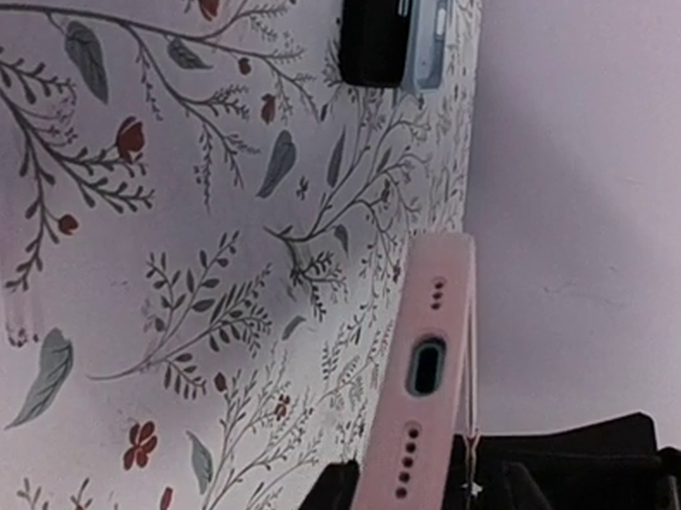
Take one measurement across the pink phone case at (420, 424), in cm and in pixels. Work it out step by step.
True size ≈ 1.1 cm
Endpoints: (375, 417), (454, 430)
Size in pixels = sqrt((454 - 375)^2 + (430 - 417)^2) = 80 px
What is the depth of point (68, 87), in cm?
12.0
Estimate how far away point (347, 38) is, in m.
0.278
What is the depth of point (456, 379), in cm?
8.4
